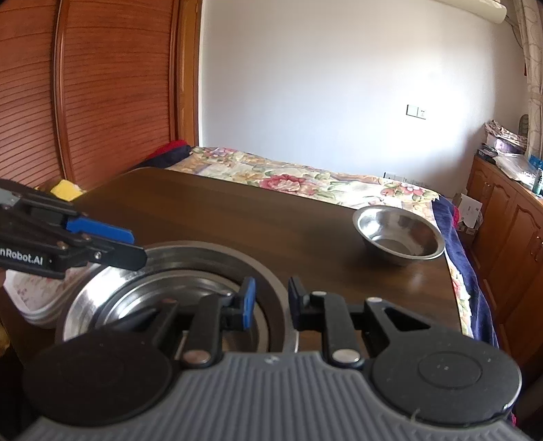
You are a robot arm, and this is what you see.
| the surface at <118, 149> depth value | 99.8 centimeters |
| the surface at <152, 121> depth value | 115.5 centimeters |
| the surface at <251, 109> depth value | 210.5 centimeters |
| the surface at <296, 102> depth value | 194.3 centimeters |
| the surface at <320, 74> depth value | 176.5 centimeters |
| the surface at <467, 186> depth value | 163.2 centimeters |
